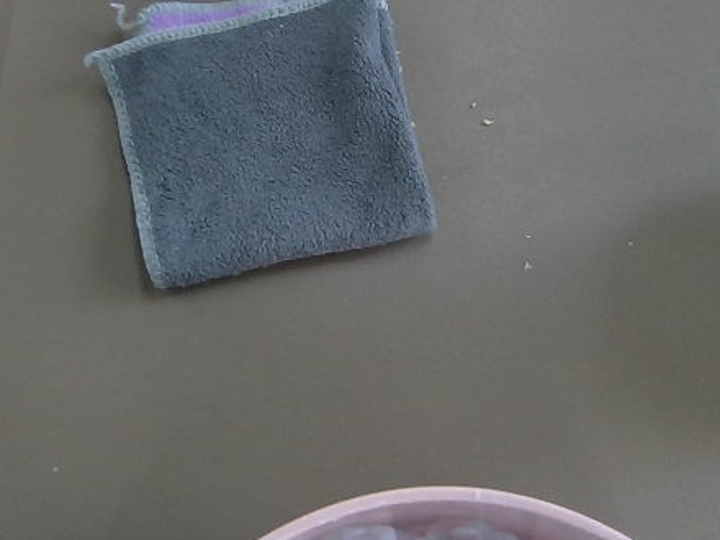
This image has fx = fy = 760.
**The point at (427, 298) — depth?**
0.320 metres

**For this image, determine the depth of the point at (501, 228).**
0.328 metres

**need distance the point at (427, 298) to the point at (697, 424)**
0.119 metres

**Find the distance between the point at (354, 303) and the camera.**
0.319 metres

